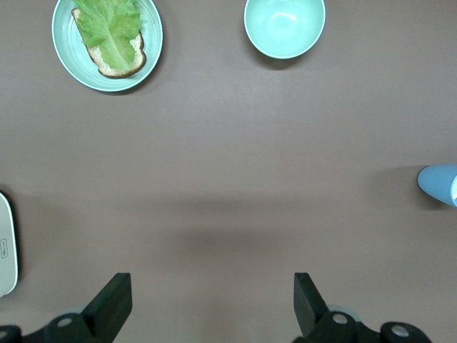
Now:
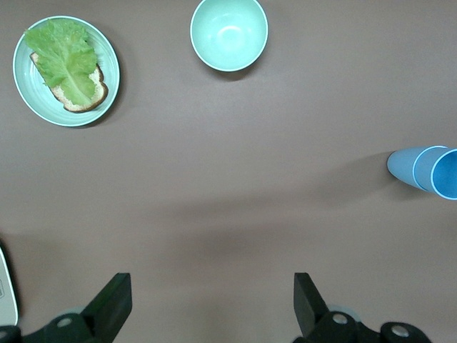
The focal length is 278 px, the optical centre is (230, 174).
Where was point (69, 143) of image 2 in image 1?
[97, 109]
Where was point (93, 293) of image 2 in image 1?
[98, 266]
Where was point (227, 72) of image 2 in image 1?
[273, 59]
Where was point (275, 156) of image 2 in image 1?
[307, 153]
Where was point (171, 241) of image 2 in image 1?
[186, 225]
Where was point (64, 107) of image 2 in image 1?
[98, 70]
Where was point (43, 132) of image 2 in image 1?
[71, 93]
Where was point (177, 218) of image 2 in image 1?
[196, 202]
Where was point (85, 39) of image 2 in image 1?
[133, 2]
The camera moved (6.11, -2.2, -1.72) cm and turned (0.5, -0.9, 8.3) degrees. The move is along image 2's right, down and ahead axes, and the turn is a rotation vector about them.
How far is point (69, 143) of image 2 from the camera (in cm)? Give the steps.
In image 1: (97, 109)
Lens distortion: small
With the camera's turn undone = (97, 109) rotated by (-0.5, 0.9, -8.3) degrees = (95, 131)
Parallax in x = 95 - 69 = 26 px
Pixels from centre = 95 - 230 = -135 px
Depth = (focal length · move right - pixels from centre · move ahead) / parallax = (278 · 6.11 - (-135) · (-1.72)) / 26 = (1698.58 - 232.2) / 26 = 1466.38 / 26 = 56.4 cm
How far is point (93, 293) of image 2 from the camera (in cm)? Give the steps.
In image 1: (98, 266)
Lens distortion: small
With the camera's turn undone = (98, 266) rotated by (-0.5, 0.9, -8.3) degrees = (118, 286)
Parallax in x = 118 - 93 = 25 px
Pixels from centre = 118 - 230 = -112 px
Depth = (focal length · move right - pixels from centre · move ahead) / parallax = (278 · 6.11 - (-112) · (-1.72)) / 25 = (1698.58 - 192.64) / 25 = 1505.94 / 25 = 60.2 cm
